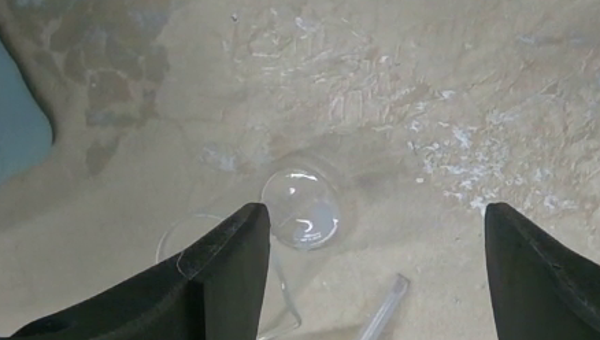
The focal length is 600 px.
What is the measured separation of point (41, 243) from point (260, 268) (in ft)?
0.940

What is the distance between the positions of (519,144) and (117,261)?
24.1 centimetres

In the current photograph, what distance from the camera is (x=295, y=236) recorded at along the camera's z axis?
0.297 metres

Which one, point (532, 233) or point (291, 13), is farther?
point (291, 13)

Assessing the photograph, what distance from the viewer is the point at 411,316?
28.3 cm

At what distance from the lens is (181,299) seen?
9.0 cm

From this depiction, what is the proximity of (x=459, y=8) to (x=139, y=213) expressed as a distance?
0.679 feet

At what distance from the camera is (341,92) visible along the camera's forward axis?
25.9 centimetres

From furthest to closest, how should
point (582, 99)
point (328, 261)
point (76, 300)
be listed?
point (76, 300)
point (328, 261)
point (582, 99)

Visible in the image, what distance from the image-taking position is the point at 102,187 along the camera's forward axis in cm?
34.6

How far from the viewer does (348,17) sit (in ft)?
0.808

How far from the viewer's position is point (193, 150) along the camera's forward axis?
1.010 feet

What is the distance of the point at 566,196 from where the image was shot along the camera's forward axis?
22.9 centimetres

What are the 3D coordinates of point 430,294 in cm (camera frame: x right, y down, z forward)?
(6.1, 5.8, 27.4)

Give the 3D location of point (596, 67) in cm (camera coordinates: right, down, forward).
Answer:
(11.0, -3.8, 20.8)

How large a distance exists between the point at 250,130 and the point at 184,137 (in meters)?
0.039

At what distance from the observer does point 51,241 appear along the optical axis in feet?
1.252

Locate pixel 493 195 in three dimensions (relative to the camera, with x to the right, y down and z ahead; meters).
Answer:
(0.082, 0.011, 0.243)

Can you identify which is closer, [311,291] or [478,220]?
[478,220]

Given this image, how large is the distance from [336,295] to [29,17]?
0.214 m

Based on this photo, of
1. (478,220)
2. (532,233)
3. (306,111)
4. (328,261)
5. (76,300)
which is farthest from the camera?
(76,300)

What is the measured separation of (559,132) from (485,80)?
0.036 meters

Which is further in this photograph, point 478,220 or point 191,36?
point 191,36
